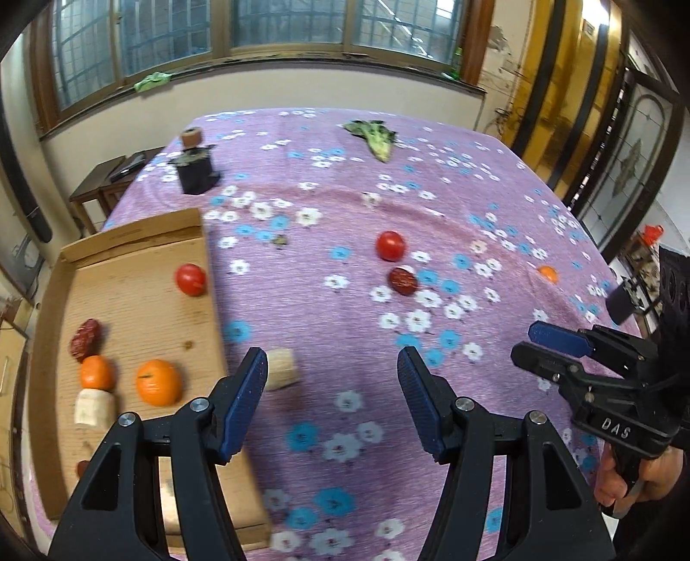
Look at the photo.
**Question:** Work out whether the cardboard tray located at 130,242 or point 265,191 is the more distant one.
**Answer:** point 265,191

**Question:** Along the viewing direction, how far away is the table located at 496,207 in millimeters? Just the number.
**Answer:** 373

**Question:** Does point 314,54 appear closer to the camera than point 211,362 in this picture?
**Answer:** nope

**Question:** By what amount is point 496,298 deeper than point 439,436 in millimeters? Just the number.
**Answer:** 191

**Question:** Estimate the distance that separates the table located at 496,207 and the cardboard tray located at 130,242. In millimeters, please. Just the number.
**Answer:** 532

